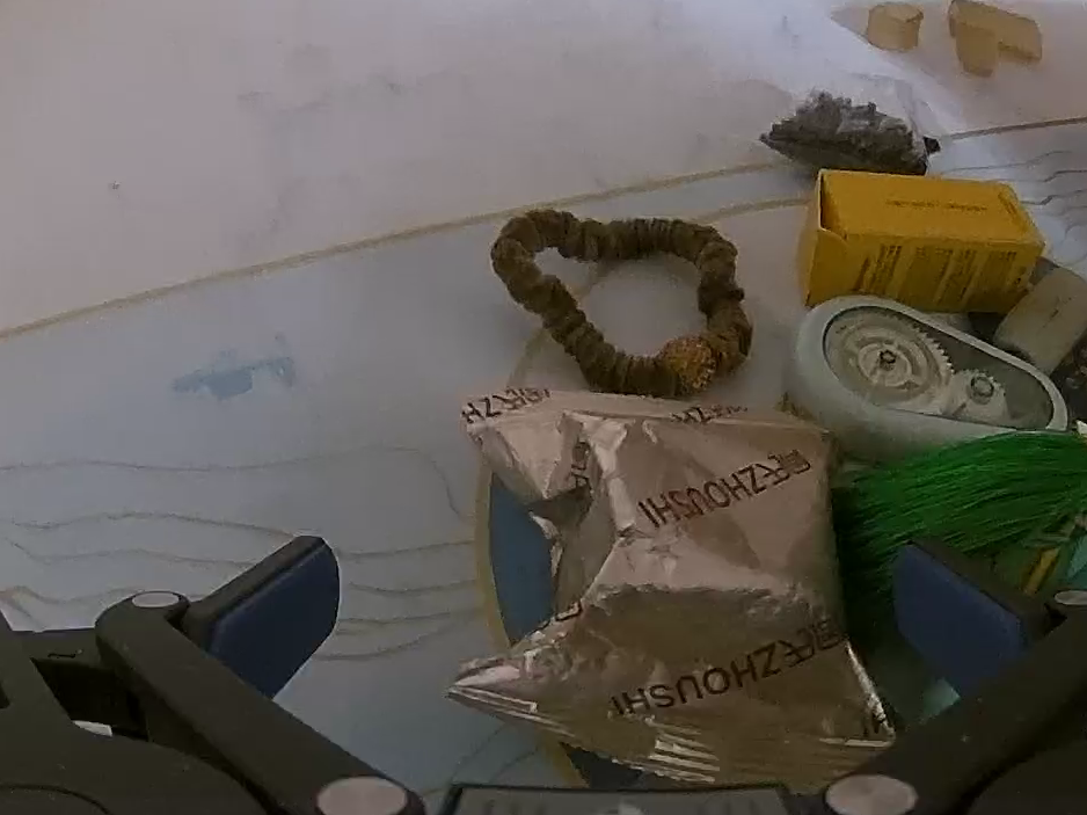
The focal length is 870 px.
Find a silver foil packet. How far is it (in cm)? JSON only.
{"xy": [694, 655], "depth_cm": 14.5}
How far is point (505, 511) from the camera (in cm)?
20.2
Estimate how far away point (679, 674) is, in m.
0.145
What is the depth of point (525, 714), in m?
0.150
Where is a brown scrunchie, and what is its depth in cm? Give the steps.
Pixel: (687, 362)
Edge pixels: (511, 296), (745, 315)
Size in the image = √((745 - 511)² + (315 - 296)²) = 235 px
True size ≈ 6.5 cm
Distance from the camera = focal length × true size / size in the image = 870 × 6.5 / 235 = 24.1 cm
